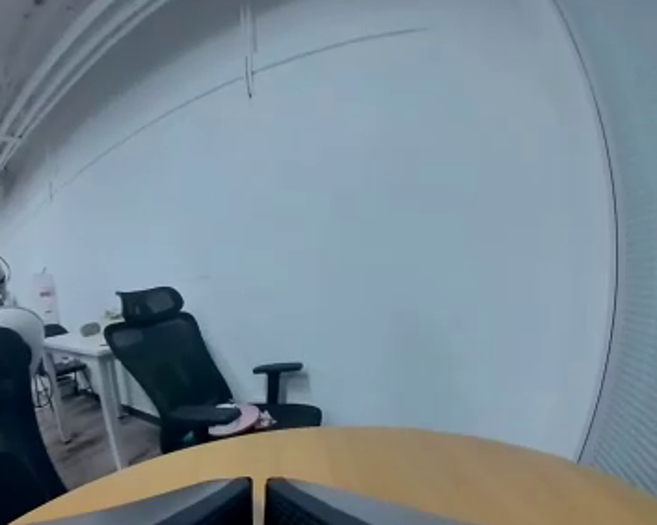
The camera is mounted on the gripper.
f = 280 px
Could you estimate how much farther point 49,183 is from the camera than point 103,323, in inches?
24.7 in, approximately.

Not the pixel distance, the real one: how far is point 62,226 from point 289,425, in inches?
approx 104.9 in

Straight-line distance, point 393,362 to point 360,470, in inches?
Somewhere around 31.5 in.

